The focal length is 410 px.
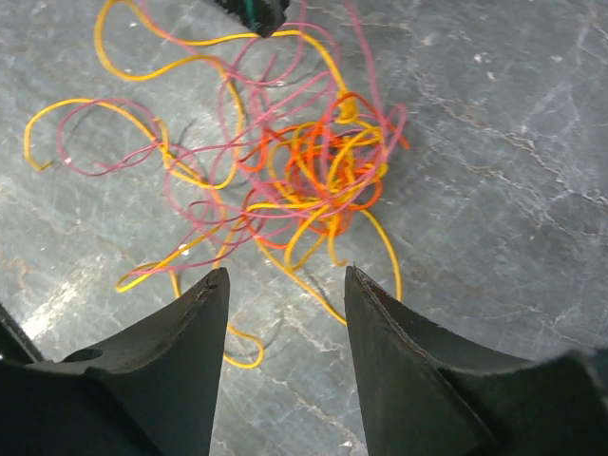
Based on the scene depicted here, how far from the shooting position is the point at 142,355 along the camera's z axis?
0.073 metres

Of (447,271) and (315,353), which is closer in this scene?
(447,271)

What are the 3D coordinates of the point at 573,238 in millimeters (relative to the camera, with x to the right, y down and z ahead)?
(134, 5, 208)

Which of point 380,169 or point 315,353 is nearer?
point 380,169

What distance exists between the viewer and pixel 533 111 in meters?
0.201

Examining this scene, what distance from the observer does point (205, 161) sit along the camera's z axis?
0.794ft

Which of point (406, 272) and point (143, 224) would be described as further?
point (143, 224)

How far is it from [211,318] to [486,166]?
16.2cm

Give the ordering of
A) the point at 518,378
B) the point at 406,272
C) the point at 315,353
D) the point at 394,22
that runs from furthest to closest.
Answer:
the point at 315,353
the point at 406,272
the point at 394,22
the point at 518,378

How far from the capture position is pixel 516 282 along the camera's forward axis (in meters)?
0.217

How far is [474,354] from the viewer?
0.241 ft

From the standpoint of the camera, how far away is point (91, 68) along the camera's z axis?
0.810 ft

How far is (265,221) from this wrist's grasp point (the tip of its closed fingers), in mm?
95

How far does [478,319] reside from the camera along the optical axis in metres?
0.225

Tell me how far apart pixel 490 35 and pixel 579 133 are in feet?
0.208

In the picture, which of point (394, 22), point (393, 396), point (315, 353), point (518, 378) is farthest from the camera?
point (315, 353)

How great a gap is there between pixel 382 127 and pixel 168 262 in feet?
0.505

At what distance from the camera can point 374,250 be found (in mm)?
230

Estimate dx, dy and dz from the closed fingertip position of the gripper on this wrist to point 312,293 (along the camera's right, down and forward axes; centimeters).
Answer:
(1.1, 2.1, 9.3)

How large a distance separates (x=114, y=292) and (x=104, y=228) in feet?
0.144

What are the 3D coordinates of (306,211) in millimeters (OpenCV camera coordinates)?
(1, -9, 223)

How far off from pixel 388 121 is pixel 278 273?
4.16 inches

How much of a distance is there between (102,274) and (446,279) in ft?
0.720

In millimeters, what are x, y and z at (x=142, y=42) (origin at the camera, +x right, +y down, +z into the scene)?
(-96, -109, 237)

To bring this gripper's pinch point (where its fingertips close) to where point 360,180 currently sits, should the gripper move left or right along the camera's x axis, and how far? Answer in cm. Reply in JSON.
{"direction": "right", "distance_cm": 3.5}

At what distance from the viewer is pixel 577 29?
19.2 centimetres

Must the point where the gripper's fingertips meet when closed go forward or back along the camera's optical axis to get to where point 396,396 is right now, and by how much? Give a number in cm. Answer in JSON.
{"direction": "back", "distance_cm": 6.9}
